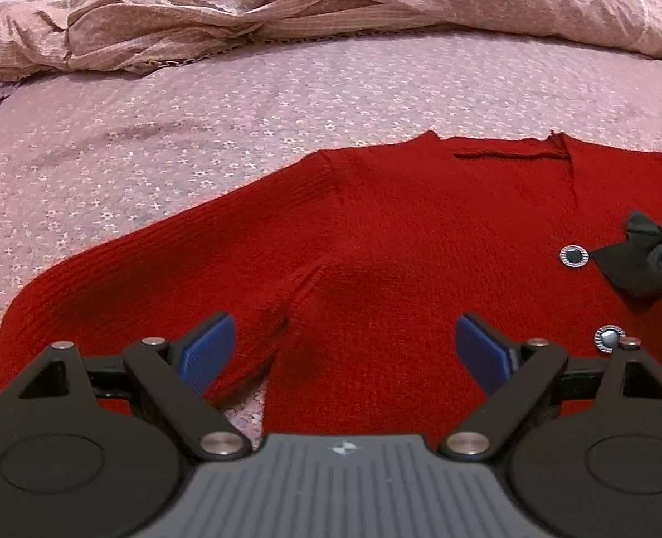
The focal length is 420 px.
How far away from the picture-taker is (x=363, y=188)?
0.317m

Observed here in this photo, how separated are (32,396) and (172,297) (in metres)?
0.176

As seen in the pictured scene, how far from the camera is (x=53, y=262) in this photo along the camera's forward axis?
28.7 cm

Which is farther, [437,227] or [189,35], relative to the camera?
[189,35]

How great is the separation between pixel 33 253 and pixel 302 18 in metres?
0.506

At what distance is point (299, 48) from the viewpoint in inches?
22.42

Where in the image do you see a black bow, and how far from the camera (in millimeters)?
(648,257), 260 millimeters

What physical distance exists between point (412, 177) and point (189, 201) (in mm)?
186

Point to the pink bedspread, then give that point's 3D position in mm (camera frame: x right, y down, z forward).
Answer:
[180, 140], at (-160, -132, 405)

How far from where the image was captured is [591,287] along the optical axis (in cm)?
25.0

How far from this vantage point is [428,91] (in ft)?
1.532

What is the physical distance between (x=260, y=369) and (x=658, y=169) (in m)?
0.424

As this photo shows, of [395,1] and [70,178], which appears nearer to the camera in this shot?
[70,178]

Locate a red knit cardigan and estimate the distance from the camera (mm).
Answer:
[431, 251], 276 mm

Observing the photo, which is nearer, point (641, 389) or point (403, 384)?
point (641, 389)

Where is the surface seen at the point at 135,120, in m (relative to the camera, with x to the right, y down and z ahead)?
(-0.242, -0.175, 0.447)

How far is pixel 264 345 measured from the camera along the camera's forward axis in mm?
222

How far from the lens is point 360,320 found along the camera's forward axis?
0.793 feet

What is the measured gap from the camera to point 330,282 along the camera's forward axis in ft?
0.823

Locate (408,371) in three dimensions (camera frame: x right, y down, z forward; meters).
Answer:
(0.042, 0.056, 0.219)
